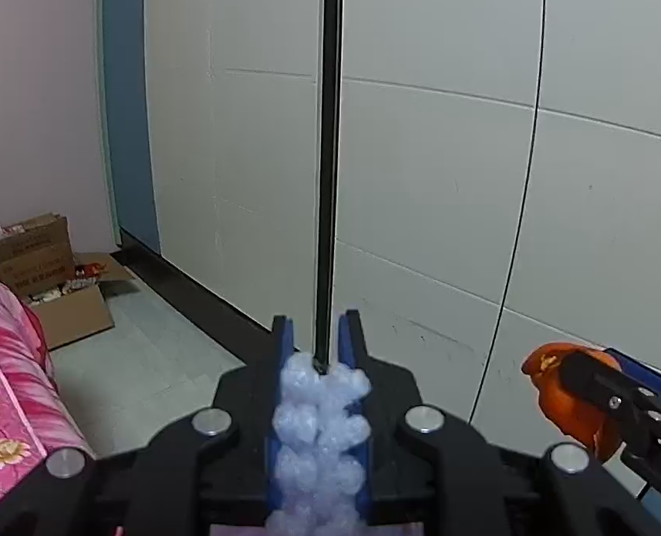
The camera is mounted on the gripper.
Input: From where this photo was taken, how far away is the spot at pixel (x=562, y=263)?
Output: Looks like 63.8 cm.
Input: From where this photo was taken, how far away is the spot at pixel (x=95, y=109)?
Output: Looks like 155.5 cm.
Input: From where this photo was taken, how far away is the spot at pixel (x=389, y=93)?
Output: Looks like 74.7 cm.
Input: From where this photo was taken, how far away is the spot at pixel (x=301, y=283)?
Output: Looks like 106.9 cm.
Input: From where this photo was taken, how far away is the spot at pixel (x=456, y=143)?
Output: Looks like 69.6 cm.
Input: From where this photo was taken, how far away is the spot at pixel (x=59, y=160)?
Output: Looks like 152.2 cm.
